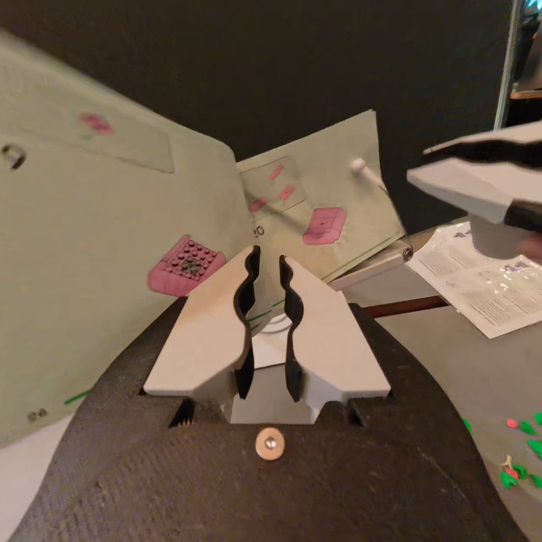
The depth at point x=344, y=293 is 37.2 centimetres.
The depth at point x=23, y=274 is 7.0 centimetres.
The depth at point x=96, y=109 is 9.0 centimetres.
The depth at point x=331, y=255 is 19.4 centimetres.
The depth at point x=34, y=458 is 23.4 centimetres.
The depth at point x=137, y=17 is 12.4 centimetres.
The straight-line distance between point x=34, y=458 and point x=137, y=17 is 36.1 centimetres.
